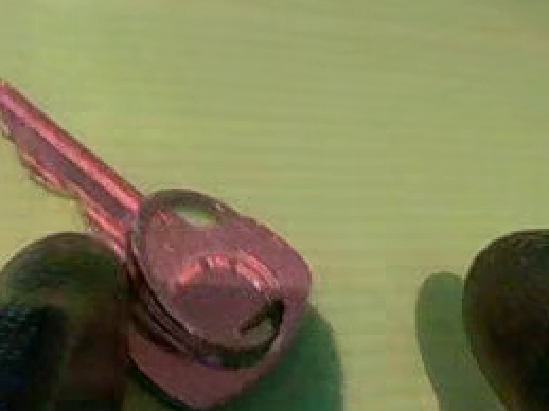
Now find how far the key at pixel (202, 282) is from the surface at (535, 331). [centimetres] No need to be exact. 4 centimeters
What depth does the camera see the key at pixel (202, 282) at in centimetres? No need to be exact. 10 centimeters
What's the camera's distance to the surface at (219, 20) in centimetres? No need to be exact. 15 centimeters
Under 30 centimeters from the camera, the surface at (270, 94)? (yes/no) yes
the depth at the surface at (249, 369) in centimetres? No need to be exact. 10 centimeters
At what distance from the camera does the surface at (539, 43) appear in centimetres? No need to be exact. 17 centimeters
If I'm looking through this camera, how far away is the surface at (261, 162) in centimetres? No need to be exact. 13 centimeters
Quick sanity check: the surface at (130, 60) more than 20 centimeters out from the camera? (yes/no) no
